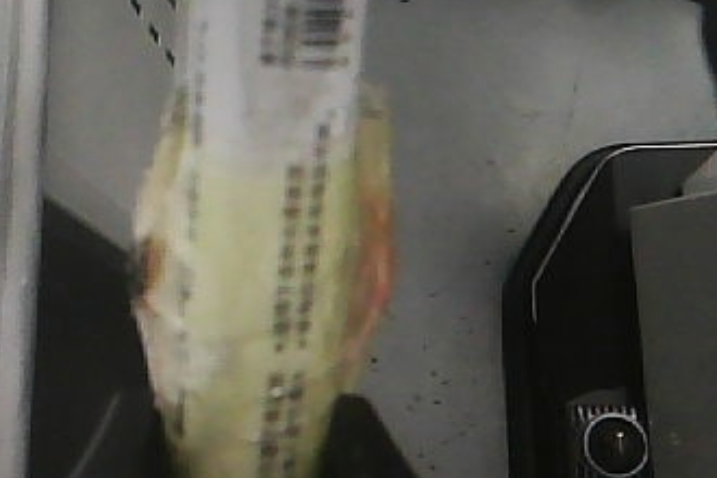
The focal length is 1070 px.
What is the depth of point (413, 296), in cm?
104.3
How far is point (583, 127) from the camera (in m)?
1.08
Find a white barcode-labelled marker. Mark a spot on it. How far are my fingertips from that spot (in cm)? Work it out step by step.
Where the fingertips would meet: at (241, 474), depth ≈ 11.6 cm
White barcode-labelled marker: at (279, 129), depth ≈ 9.1 cm
Ahead = object depth - fingertip depth = 9.1 - 11.6 = -2.5 cm
Right of the fingertips ≈ 0.3 cm
Down from the fingertips ≈ -3.6 cm
Total distance = sqrt(ahead^2 + right^2 + down^2) = sqrt((-2.5)^2 + 0.3^2 + (-3.6)^2) = 4.4 cm
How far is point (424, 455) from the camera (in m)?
1.00
